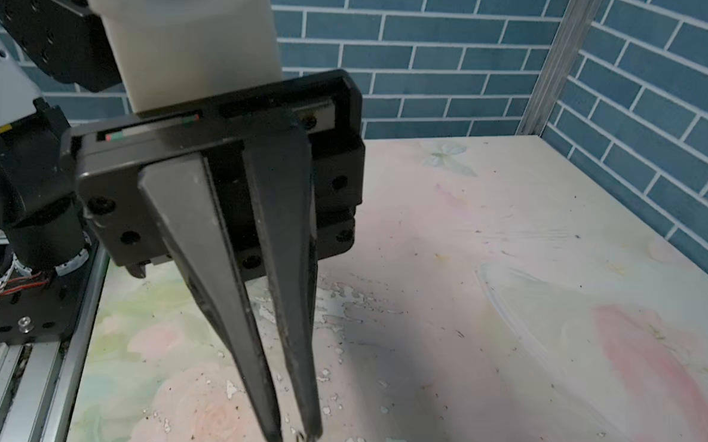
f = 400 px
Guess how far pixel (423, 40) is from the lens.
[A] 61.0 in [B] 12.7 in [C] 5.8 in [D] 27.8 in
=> [D] 27.8 in
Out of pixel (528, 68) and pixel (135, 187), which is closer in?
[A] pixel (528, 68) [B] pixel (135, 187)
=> [B] pixel (135, 187)
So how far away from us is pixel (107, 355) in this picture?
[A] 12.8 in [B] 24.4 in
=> [A] 12.8 in
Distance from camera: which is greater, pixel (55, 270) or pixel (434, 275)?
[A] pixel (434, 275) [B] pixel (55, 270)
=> [A] pixel (434, 275)
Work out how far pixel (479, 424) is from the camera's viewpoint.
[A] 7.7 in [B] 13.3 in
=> [B] 13.3 in
